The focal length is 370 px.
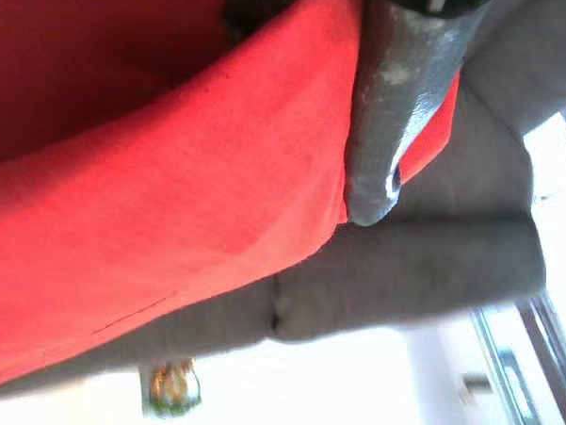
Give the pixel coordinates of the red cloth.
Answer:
(154, 198)

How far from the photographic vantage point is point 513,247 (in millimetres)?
834

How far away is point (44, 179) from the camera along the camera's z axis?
2.77 inches

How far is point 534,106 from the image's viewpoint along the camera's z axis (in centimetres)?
84.3

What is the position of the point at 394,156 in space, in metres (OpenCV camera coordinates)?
(0.020, -0.010, 0.066)

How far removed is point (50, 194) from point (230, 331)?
60.1cm

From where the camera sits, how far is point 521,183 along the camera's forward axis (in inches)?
33.97

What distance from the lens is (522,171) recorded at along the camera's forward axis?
863 mm

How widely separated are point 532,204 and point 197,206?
1.03 m

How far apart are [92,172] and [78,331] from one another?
0.04 metres

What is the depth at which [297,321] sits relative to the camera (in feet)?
2.21

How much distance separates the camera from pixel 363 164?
2.71 inches

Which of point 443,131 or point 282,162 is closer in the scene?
point 282,162

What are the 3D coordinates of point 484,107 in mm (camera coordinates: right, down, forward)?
(470, -244, 855)

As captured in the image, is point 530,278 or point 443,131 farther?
point 530,278

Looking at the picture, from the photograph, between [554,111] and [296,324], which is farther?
[554,111]

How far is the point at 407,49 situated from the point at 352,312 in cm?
67.1

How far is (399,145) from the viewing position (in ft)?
0.21
